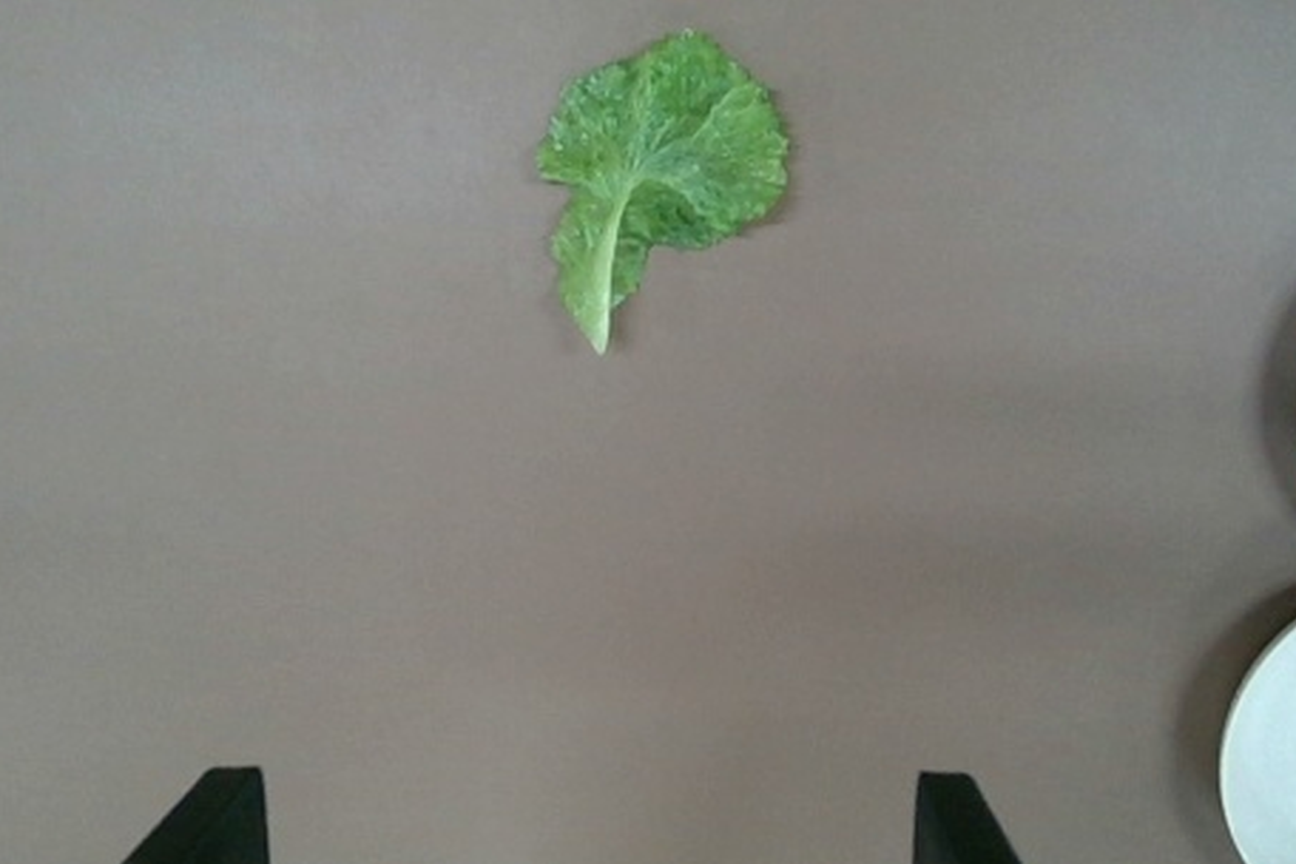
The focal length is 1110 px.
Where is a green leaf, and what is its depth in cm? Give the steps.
Position in the image: (666, 143)
Edges: (551, 247), (751, 78)
Apparent span = sqrt((751 - 551)^2 + (247 - 78)^2) = 262 px
Real span ≈ 13.9 cm
Distance = focal length * real span / apparent span = 1110 * 13.9 / 262 = 58.9 cm
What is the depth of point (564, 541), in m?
0.637
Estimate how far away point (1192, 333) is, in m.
0.606
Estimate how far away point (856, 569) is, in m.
0.634
